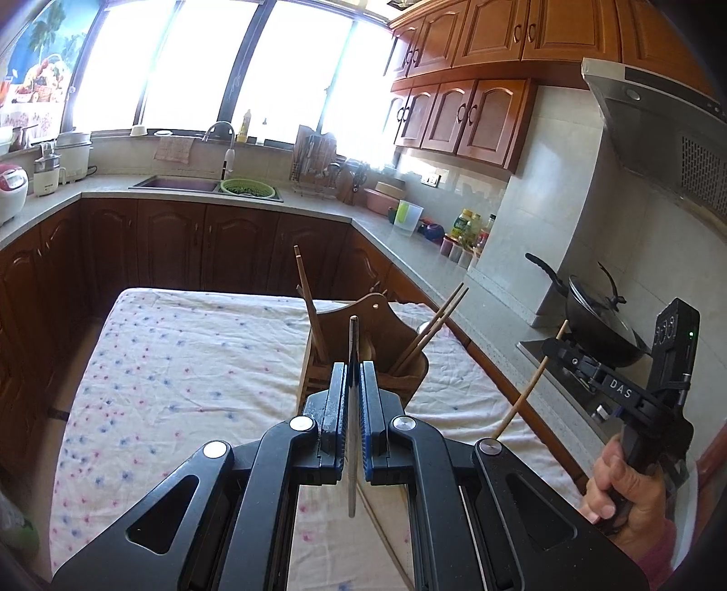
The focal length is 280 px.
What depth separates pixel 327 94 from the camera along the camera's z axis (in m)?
1.582

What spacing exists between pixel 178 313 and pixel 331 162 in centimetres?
136.6

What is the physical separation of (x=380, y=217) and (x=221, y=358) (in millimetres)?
1366

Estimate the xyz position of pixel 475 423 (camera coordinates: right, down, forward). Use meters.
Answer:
(0.224, 0.222, 0.431)

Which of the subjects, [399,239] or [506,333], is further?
[399,239]

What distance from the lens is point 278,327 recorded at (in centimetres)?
52.8

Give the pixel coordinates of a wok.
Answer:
(595,318)

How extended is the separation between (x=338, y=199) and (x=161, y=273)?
3.802 feet

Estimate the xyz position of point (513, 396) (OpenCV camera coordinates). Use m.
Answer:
(0.358, 0.214, 0.514)

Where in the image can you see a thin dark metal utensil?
(352, 432)

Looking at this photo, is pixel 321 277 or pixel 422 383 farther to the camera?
pixel 321 277

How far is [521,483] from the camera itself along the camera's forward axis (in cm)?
4.9

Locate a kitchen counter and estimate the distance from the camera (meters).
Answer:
(409, 255), 1.057 meters

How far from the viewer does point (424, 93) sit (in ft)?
4.068

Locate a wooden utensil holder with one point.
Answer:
(377, 339)

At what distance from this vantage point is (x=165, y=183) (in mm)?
1279

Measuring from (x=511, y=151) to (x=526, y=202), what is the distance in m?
0.200

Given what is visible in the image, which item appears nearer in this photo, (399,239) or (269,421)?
(269,421)

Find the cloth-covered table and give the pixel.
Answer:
(182,364)

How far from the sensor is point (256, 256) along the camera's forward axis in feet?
4.322

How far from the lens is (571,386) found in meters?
0.493

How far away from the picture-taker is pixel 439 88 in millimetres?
1121

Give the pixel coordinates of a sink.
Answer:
[182, 184]
